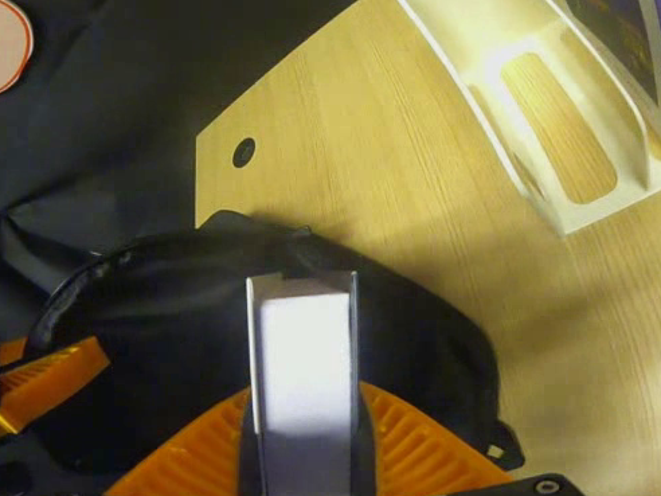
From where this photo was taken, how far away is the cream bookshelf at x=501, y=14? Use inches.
12.7
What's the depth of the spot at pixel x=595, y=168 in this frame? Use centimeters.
30.9
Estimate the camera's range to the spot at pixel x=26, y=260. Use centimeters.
79.3
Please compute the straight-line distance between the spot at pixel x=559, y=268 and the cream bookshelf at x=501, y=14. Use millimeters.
262
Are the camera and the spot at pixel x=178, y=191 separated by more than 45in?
no
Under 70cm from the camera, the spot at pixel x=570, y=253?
yes
